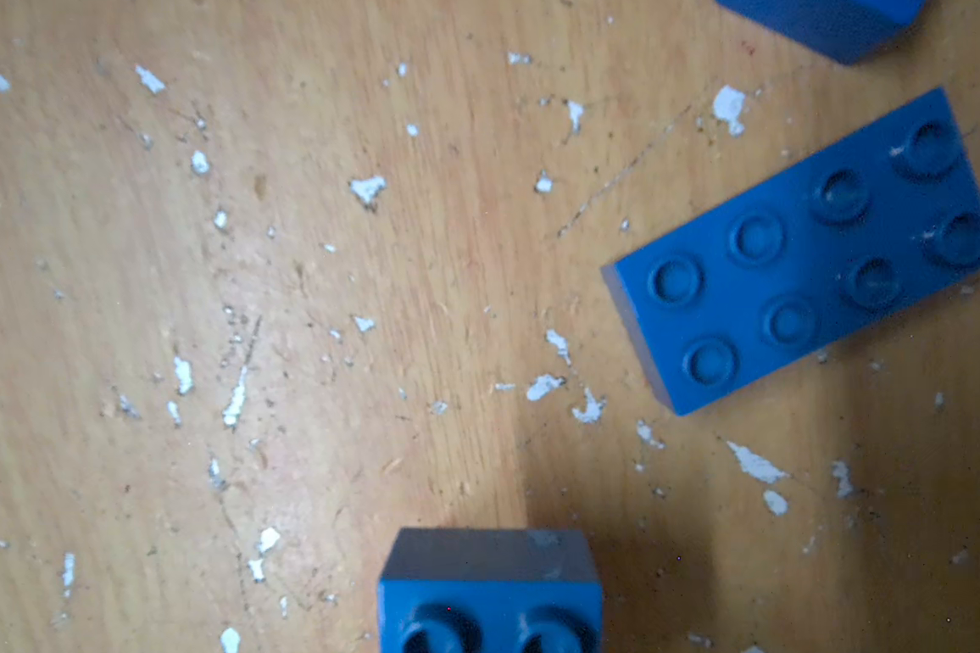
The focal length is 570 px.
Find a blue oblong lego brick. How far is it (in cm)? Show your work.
Pixel: (863, 227)
Edges: (767, 179), (845, 335)
Size in pixels = √((845 − 767)² + (335 − 179)²) = 174 px
True size ≈ 3.1 cm
Depth = focal length × true size / size in pixels = 570 × 3.1 / 174 = 10.2 cm
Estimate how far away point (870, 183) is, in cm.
10.1
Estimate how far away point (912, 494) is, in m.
0.130
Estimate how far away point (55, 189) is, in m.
0.133
